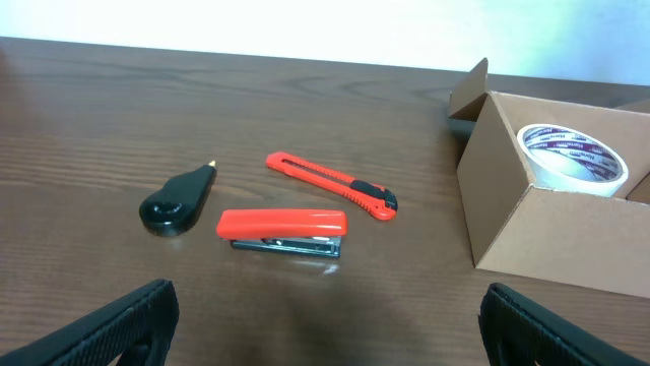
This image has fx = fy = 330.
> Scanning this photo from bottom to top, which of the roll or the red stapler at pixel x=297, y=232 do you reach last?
the roll
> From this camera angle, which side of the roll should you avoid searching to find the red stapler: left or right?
right
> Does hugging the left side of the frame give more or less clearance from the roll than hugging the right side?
more
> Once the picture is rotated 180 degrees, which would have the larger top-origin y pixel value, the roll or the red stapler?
the roll
